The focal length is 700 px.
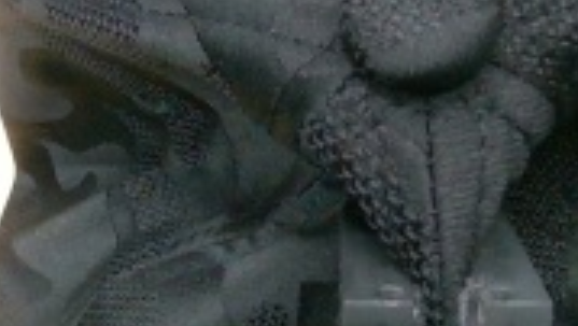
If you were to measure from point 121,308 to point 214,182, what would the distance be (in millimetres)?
25

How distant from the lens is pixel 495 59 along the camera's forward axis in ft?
0.291

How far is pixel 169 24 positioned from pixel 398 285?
0.048 metres

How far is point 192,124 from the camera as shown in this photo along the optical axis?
0.373ft

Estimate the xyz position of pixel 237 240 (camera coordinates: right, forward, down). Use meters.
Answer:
(-0.008, 0.107, 0.012)

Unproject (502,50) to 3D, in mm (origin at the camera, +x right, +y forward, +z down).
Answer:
(27, 88, -14)

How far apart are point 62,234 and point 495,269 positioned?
3.15 inches

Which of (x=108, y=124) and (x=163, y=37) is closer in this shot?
(x=163, y=37)

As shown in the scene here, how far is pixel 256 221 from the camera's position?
10.9cm

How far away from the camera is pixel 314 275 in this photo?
9.7cm

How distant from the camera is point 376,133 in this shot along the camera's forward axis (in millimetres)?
88

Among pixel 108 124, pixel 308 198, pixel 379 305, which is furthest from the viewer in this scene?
pixel 108 124

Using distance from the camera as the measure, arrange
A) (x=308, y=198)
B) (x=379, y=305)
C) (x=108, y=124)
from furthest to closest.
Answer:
(x=108, y=124)
(x=308, y=198)
(x=379, y=305)

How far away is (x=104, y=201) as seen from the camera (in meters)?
0.129

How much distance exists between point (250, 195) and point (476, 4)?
1.75 inches

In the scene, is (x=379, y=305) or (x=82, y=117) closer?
(x=379, y=305)

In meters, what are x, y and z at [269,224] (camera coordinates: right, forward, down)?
(-0.003, 0.106, 0.009)

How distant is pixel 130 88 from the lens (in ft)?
0.374

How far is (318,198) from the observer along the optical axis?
100mm

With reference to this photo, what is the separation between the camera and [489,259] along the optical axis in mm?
87

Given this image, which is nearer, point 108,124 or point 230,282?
point 230,282

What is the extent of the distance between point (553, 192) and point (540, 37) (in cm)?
3.1

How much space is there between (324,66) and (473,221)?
27 mm
